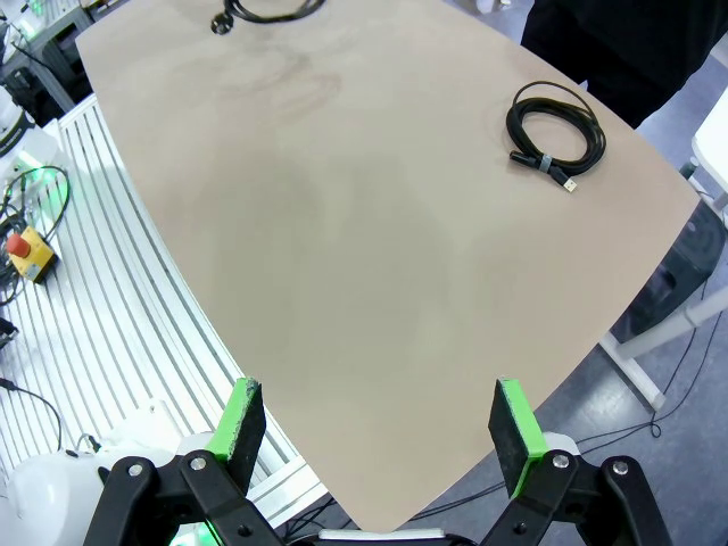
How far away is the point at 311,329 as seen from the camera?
0.405 metres

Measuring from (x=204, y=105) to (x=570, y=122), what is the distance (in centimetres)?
52.5

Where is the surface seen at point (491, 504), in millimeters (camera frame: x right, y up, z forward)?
(385, -678, 1090)

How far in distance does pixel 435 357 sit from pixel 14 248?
724 millimetres

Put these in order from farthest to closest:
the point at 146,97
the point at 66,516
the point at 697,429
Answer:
the point at 697,429, the point at 146,97, the point at 66,516

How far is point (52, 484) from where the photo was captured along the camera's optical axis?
26.0 cm

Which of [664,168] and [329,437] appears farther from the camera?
[664,168]

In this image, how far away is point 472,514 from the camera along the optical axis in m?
1.085

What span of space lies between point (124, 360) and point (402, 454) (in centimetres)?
45.7

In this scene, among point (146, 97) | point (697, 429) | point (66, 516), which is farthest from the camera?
point (697, 429)

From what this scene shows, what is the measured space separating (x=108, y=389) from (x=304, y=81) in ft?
1.814

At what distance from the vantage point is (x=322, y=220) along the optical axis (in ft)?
1.476

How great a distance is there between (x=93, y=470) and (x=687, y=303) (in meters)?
1.738

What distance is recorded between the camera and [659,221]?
1.392ft

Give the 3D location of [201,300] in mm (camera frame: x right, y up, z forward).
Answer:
(-178, -20, 425)

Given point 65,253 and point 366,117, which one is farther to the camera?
point 65,253

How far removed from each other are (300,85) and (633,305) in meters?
1.225

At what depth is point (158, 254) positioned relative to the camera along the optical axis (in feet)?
2.034

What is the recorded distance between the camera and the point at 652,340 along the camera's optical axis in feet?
3.294

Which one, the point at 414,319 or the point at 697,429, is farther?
the point at 697,429

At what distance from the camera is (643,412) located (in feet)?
3.738

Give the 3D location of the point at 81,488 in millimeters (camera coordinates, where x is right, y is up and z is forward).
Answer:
(-262, -190, 279)

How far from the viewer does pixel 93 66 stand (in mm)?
638
